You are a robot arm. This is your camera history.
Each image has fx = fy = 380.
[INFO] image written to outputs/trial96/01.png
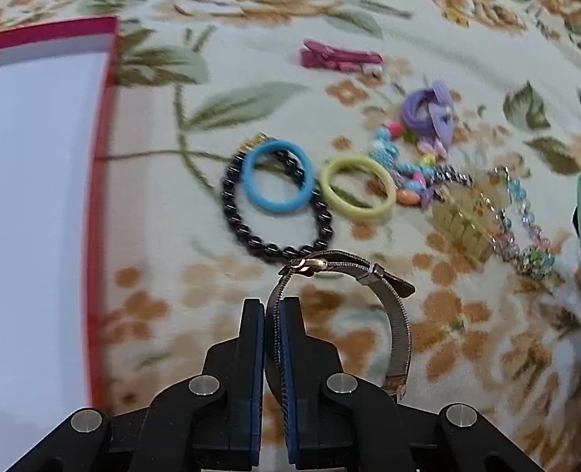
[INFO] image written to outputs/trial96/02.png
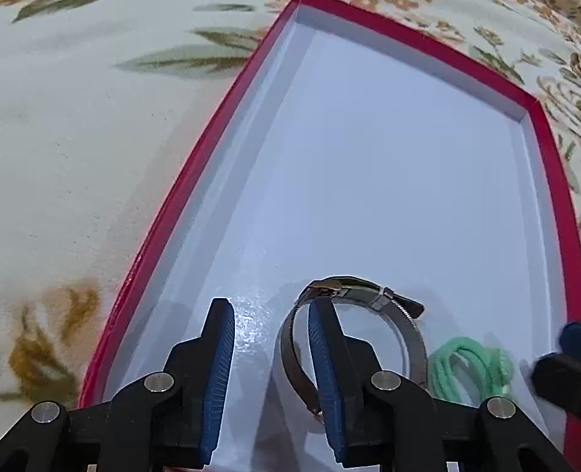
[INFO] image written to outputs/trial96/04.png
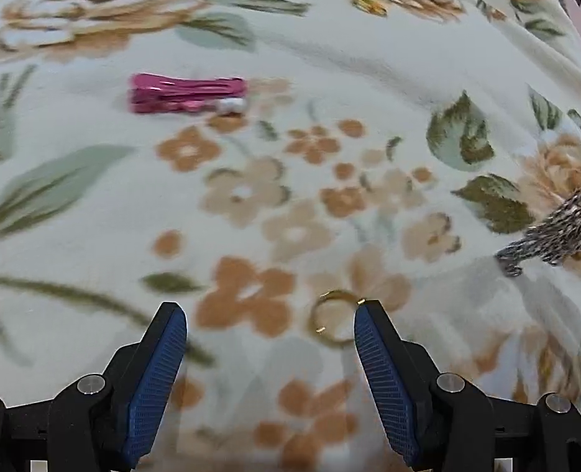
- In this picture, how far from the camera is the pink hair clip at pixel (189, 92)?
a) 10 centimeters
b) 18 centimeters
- b
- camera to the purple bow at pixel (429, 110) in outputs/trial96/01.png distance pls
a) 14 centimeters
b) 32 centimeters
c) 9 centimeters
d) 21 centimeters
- d
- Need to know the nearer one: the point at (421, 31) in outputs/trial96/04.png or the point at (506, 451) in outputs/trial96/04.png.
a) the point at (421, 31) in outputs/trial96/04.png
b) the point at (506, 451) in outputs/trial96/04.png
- b
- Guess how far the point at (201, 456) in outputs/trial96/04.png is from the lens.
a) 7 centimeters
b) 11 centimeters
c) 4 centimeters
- b
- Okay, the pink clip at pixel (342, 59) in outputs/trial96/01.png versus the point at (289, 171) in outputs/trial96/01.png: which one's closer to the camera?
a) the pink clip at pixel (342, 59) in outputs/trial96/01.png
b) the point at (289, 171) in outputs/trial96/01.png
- b
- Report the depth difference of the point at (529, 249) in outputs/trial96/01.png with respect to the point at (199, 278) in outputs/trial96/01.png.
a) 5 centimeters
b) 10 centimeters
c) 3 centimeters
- c
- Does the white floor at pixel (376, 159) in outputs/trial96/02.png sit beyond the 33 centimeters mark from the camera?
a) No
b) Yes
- a
